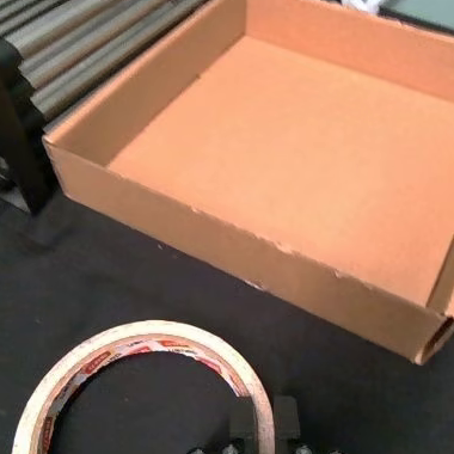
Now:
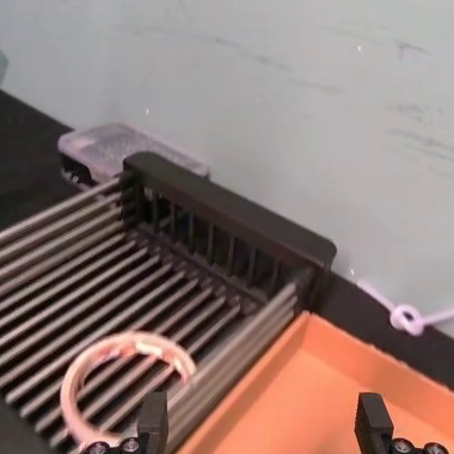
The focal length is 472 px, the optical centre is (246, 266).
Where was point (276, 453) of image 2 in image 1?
[222, 113]
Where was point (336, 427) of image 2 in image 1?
[285, 90]
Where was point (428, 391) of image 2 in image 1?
[380, 33]
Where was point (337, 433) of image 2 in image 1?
[287, 93]
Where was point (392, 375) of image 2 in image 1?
[341, 28]
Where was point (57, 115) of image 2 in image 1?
out of view
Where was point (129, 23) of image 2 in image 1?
out of view
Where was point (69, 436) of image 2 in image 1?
out of view
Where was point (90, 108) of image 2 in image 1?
out of view
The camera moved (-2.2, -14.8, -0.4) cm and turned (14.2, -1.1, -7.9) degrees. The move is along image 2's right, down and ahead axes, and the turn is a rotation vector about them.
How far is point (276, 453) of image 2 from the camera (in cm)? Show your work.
Match in image 1: (222, 113)
Lens distortion: small
Corrected for the turn = (222, 113) rotated by (-14.2, 1.1, 7.9) degrees = (244, 234)
Shift in y = 234 - 453 = -219 px
Pixels from centre = 234 - 266 = -32 px
Depth = (focal length * move down - pixels from centre * move ahead) / shift = (472 * (-14.8) - (-32) * (-0.4)) / (-219) = (-6985.6 - 12.8) / (-219) = -6998.4 / (-219) = 32.0 cm
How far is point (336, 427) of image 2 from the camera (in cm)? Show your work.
Match in image 1: (285, 90)
Lens distortion: small
Corrected for the turn = (285, 90) rotated by (-14.2, 1.1, 7.9) degrees = (306, 221)
Shift in y = 221 - 427 = -206 px
Pixels from centre = 221 - 266 = -45 px
Depth = (focal length * move down - pixels from centre * move ahead) / shift = (472 * (-14.8) - (-45) * (-0.4)) / (-206) = (-6985.6 - 18) / (-206) = -7003.6 / (-206) = 34.0 cm
